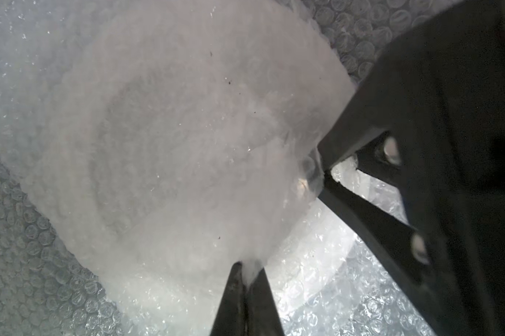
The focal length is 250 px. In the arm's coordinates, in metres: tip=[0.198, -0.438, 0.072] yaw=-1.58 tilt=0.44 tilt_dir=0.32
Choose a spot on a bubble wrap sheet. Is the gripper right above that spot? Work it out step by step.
Bubble wrap sheet: pixel (3, 303)
Where the gripper would land: (260, 229)
Offset right in the image ~ -0.193 m
Offset up in the image ~ -0.064 m
Image right, in the arm's axes = (cos(yaw), sin(yaw)) = (cos(-1.58), sin(-1.58)) = (-0.009, -1.000)
Image up, in the arm's axes = (-sin(yaw), cos(yaw)) = (1.000, -0.009)
Move = offset right * image right + offset up * image up = -0.193 * (-0.009, -1.000) + (-0.064) * (1.000, -0.009) = (-0.062, 0.194) m
New position = tip + move = (0.198, -0.438) + (-0.062, 0.194) = (0.136, -0.244) m
Distance to move = sqrt((-0.062)**2 + 0.194**2) = 0.204 m
Lined up (within 0.02 m)? 0.204 >= 0.02, so no
